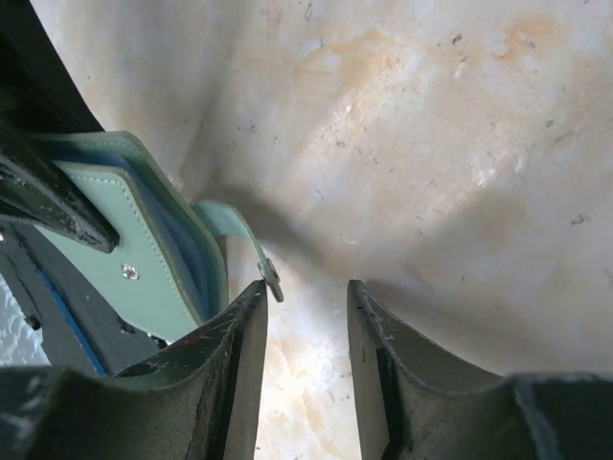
How far away does the point at 547,358 sit from the point where this was shot? Roughly is fine. Reply in plain English.
The point at 547,358 appears at a camera distance of 117 millimeters.
The point at 112,150 or the point at 609,197: which one is nearer the camera? Reply in plain English.
Looking at the point at 112,150 and the point at 609,197, what sits nearer the lens is the point at 609,197.
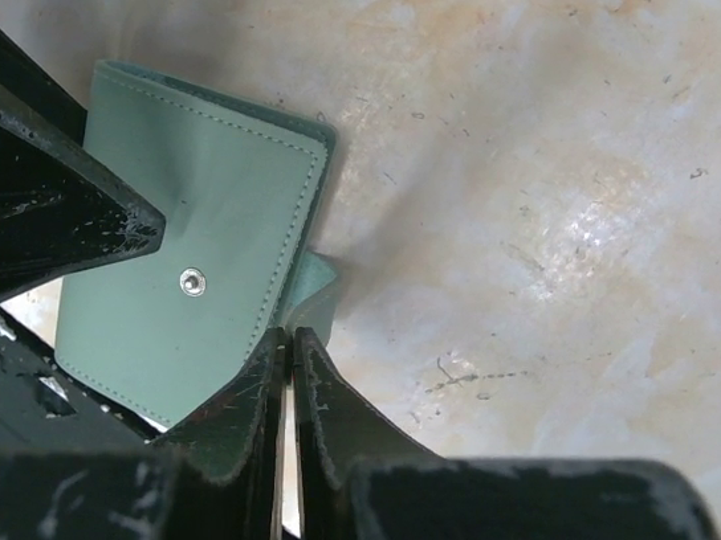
How far away does the point at 68,433 sit from the point where this was shot? Roughly is fine. Reply in plain English.
The point at 68,433 appears at a camera distance of 222 millimeters.
The point at 656,387 or the point at 569,60: which one is nearer the camera? Reply in plain English.
Looking at the point at 656,387 and the point at 569,60, what sits nearer the lens is the point at 569,60.
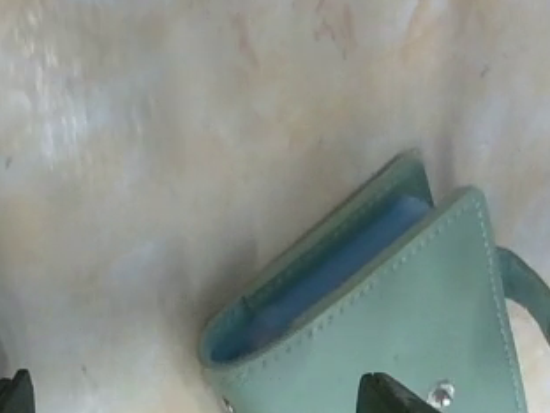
How far away does the point at 48,313 sit from the point where this was shot? Roughly is fine. Reply in plain English.
The point at 48,313 appears at a camera distance of 144 millimeters.
The point at 536,112 or the point at 297,135: which one is nearer the camera? Reply in plain English.
Looking at the point at 536,112 and the point at 297,135, what sits nearer the lens is the point at 297,135.
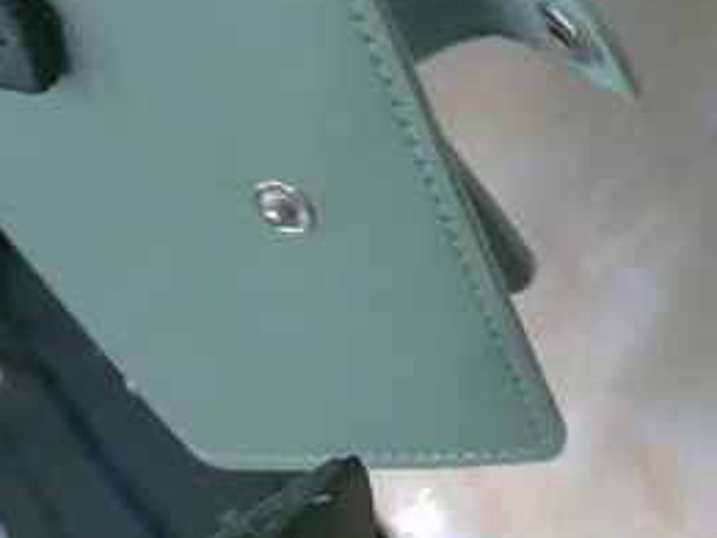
How far away does the point at 89,188 sit from the point where this was shot? Roughly is fine. Reply in plain English.
The point at 89,188 appears at a camera distance of 185 millimeters.
The point at 704,155 or the point at 139,291: which one is nearer the camera? Reply in plain English.
Looking at the point at 704,155 and the point at 139,291, what sits nearer the lens is the point at 139,291.
